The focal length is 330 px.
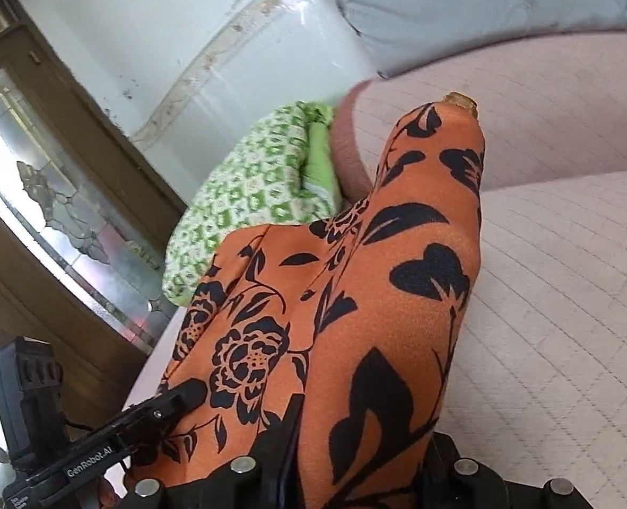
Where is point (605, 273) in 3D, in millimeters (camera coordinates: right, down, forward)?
(315, 3, 250)

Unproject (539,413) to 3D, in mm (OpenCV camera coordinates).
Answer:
(192, 129, 203)

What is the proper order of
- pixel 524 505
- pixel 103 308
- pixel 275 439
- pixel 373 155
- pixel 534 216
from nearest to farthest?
pixel 524 505
pixel 275 439
pixel 534 216
pixel 373 155
pixel 103 308

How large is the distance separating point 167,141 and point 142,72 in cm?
32.0

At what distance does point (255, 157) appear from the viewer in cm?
67.0

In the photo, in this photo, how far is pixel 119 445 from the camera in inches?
6.45

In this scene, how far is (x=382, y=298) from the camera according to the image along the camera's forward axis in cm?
7.8

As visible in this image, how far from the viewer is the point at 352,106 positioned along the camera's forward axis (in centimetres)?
63.2

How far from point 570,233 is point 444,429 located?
11.61 inches

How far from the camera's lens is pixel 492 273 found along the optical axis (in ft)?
1.17

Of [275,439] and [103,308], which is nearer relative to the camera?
[275,439]

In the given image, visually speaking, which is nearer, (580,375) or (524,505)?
(524,505)

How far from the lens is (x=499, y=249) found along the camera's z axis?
0.38m

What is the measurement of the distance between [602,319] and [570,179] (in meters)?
0.27

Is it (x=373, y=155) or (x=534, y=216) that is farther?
(x=373, y=155)

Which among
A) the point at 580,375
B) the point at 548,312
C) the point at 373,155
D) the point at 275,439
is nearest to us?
the point at 275,439

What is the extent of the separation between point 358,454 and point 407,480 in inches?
0.61

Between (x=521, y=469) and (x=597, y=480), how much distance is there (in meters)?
0.07

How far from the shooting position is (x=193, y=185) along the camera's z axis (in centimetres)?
128.0

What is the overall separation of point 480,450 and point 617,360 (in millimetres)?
155

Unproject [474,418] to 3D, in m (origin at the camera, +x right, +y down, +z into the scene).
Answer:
(0.145, 0.144, 0.241)

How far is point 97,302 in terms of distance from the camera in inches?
35.67

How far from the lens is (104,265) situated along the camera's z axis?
3.131 ft
